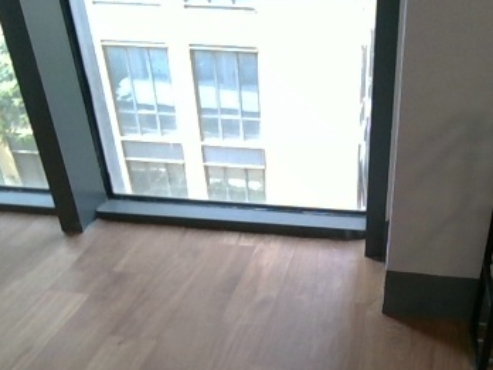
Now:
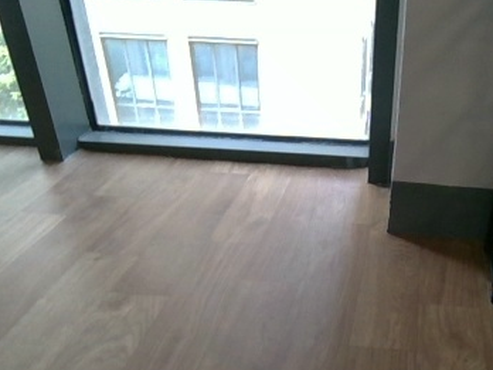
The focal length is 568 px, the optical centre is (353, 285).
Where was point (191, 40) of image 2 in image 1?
[192, 48]
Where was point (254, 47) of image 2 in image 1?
[254, 55]
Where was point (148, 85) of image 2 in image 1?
[148, 89]
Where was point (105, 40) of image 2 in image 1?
[106, 48]
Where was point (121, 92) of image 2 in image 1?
[122, 98]
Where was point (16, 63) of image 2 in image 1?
[18, 71]
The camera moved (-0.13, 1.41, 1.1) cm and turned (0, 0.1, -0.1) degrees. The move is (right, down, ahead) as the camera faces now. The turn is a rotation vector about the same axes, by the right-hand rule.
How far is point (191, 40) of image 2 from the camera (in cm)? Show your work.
Match in image 1: (192, 48)
Lens distortion: small
Corrected for the turn = (192, 48) rotated by (0, -0.1, 0.1) degrees = (191, 48)
Disparity in y = 48 - 40 = 8 px, too small to triangulate
Estimated depth: about 156.2 cm
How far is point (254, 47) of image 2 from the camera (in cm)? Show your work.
Match in image 1: (254, 55)
Lens distortion: small
Corrected for the turn = (254, 55) rotated by (0, -0.1, 0.1) degrees = (253, 55)
Disparity in y = 55 - 47 = 8 px, too small to triangulate
Estimated depth: about 155.1 cm
